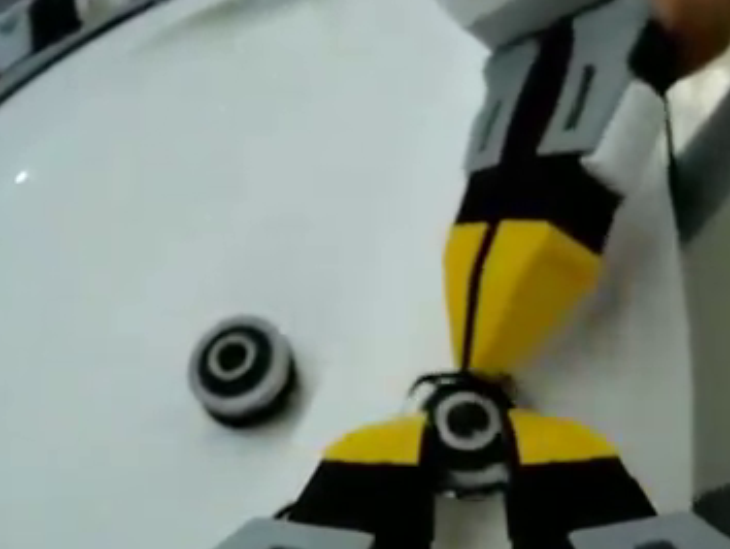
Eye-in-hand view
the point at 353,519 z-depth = 7 centimeters
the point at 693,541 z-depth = 4 centimeters
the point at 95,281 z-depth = 23 centimeters
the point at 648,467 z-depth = 12 centimeters
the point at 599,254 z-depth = 11 centimeters
